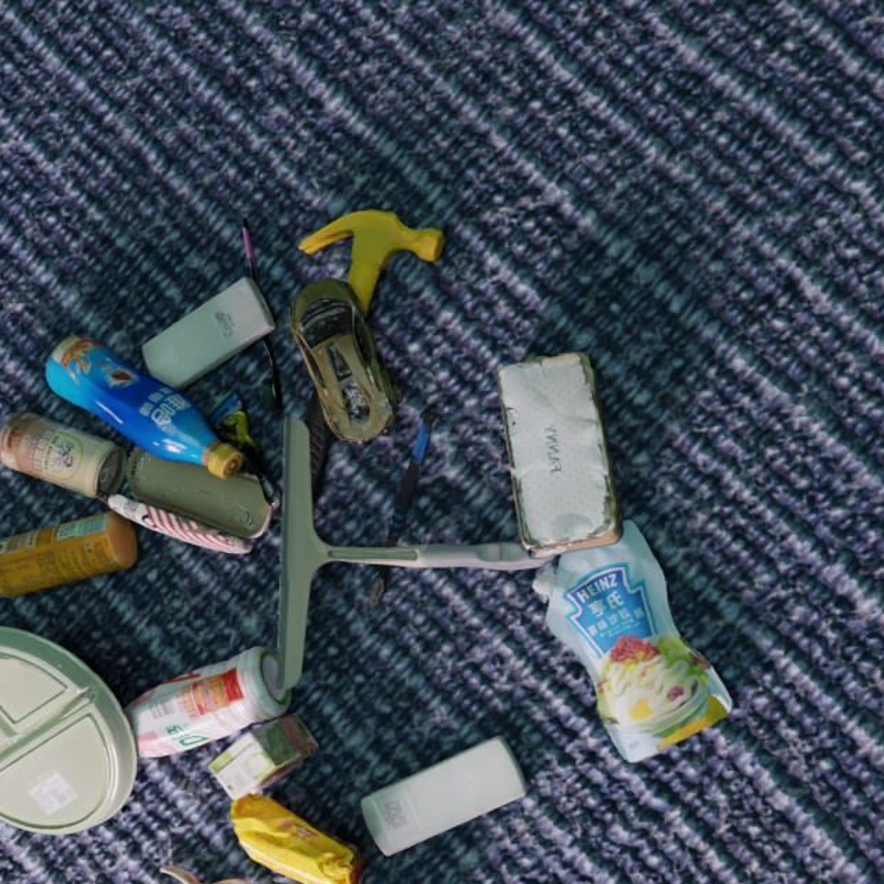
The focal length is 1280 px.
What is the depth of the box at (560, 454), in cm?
111.0
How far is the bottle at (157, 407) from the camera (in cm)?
120.3
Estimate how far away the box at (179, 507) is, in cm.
120.0
